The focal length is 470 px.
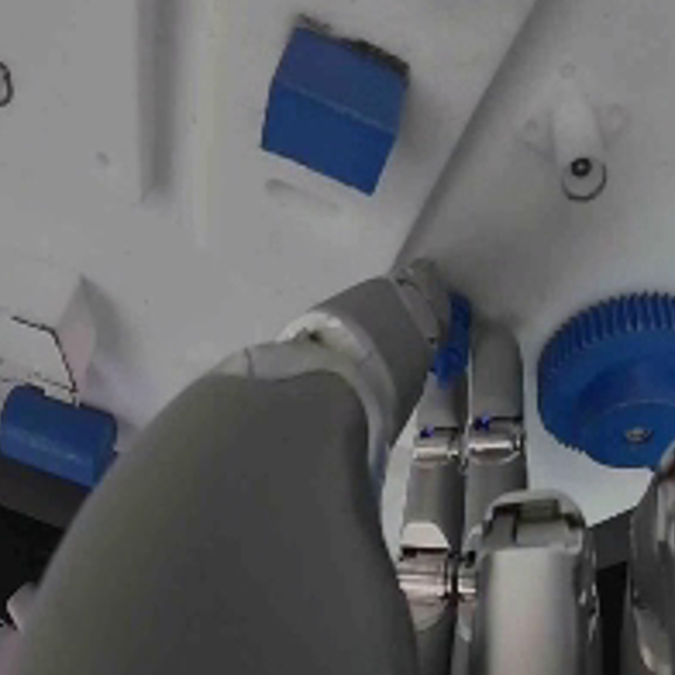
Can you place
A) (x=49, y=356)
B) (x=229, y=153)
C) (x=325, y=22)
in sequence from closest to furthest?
1. (x=325, y=22)
2. (x=229, y=153)
3. (x=49, y=356)

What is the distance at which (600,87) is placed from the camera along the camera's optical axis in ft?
0.27

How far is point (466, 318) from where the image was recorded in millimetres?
132

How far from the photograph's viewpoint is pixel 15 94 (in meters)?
0.10

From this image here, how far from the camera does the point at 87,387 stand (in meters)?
0.22

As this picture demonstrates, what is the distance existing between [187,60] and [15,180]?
7.3 cm

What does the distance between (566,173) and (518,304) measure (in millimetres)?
51

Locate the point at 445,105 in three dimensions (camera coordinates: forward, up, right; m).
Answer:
(0.087, 0.037, 0.020)

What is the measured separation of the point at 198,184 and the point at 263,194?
0.02m

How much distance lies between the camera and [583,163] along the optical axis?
0.265 feet

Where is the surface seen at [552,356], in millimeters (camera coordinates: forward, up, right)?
(131, -2, 64)

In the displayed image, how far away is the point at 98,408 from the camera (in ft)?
0.76

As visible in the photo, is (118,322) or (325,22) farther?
(118,322)

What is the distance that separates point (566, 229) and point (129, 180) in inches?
4.28

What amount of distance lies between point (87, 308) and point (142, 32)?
4.15 inches

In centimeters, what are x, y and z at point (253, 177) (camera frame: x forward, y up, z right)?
(10.8, 3.0, -1.9)

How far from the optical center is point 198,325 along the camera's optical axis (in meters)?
0.17

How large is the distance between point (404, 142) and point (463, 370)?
6.2 centimetres

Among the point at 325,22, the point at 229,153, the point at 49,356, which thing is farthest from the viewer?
the point at 49,356

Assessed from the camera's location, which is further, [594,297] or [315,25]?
[594,297]

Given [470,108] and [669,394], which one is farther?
[669,394]

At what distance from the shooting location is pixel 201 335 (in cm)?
17.0

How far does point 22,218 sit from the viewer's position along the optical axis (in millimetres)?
139
